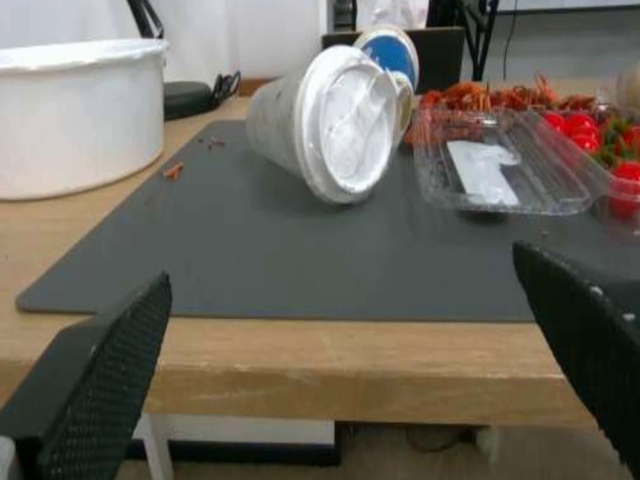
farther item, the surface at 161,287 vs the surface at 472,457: The surface at 472,457.
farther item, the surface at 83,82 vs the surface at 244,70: The surface at 244,70.
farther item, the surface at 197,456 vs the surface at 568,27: The surface at 568,27.
